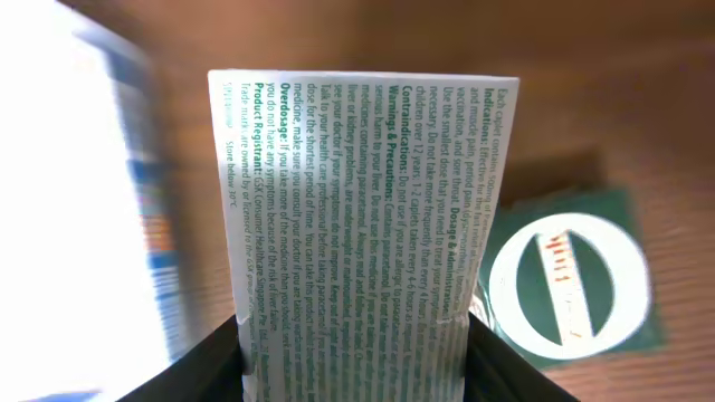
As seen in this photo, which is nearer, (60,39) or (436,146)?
(436,146)

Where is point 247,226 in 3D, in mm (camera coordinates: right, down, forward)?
(-20, 5, 69)

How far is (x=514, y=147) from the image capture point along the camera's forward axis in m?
0.16

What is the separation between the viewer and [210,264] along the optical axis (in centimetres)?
17.0

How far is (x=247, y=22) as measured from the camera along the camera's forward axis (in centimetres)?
15.9

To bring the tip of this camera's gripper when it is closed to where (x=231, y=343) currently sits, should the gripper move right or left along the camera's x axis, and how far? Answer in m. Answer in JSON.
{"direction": "left", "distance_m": 0.027}

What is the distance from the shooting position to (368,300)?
0.235ft

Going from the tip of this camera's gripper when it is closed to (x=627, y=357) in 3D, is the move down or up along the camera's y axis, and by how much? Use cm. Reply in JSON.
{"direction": "down", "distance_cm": 3.6}

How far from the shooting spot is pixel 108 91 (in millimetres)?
165

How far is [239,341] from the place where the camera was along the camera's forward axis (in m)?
0.08

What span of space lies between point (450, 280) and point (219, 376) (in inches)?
1.98

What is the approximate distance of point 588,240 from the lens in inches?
5.20

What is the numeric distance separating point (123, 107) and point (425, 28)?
5.54 inches

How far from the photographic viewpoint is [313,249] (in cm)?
7.0

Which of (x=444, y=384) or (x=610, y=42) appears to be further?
(x=610, y=42)

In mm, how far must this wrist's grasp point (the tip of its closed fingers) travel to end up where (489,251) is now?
68

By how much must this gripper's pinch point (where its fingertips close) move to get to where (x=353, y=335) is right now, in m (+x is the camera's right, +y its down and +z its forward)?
(0.000, -0.007, -0.022)

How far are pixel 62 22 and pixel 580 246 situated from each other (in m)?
0.23

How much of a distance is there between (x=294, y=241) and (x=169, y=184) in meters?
0.12

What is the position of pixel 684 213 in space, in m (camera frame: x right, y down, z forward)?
(0.141, 0.006, 0.153)

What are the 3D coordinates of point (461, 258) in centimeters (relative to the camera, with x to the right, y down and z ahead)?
(2.1, 1.2, 7.1)

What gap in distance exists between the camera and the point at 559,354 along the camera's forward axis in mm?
138

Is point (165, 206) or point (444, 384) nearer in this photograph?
point (444, 384)

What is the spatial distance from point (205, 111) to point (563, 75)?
6.18 inches

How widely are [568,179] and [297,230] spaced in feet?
0.44
